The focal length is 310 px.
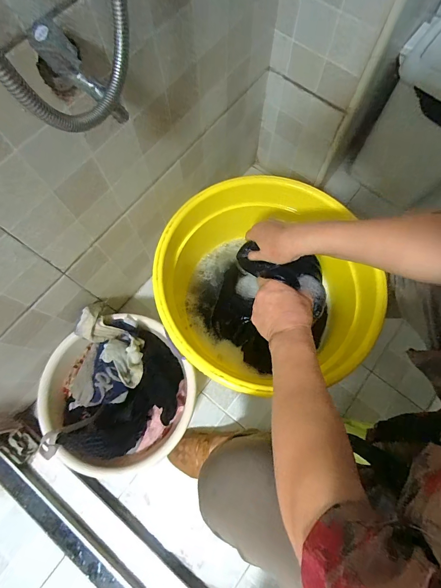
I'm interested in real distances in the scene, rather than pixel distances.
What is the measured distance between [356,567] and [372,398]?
0.644 m

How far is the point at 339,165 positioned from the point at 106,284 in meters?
0.709

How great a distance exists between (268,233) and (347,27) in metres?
0.386

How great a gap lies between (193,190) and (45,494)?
723mm

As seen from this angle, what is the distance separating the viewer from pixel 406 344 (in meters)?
0.763

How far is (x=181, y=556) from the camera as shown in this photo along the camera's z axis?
64.4 cm

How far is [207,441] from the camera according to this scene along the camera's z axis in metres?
0.678

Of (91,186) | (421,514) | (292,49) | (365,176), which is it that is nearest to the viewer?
(421,514)

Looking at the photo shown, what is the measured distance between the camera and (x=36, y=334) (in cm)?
57.6

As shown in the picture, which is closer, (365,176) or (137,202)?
(137,202)

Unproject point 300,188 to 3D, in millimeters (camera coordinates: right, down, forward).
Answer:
(139, -184, 546)

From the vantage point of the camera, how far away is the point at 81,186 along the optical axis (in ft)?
1.469

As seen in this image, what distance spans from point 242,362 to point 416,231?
1.253 feet

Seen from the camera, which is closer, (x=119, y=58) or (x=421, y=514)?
(x=421, y=514)

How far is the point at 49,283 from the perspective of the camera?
521 mm

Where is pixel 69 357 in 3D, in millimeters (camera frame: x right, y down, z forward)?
(-336, 141, 696)

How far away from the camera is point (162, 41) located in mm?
407

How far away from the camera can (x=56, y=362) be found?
2.193 ft

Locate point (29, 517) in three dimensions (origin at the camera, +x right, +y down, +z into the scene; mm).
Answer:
(-392, 460, 645)

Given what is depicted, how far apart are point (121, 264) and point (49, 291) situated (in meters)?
0.168

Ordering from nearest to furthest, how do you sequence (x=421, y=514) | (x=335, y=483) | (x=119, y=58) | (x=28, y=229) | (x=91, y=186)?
(x=421, y=514), (x=335, y=483), (x=119, y=58), (x=28, y=229), (x=91, y=186)

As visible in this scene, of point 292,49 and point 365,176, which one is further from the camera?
point 365,176

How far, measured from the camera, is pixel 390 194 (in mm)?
904
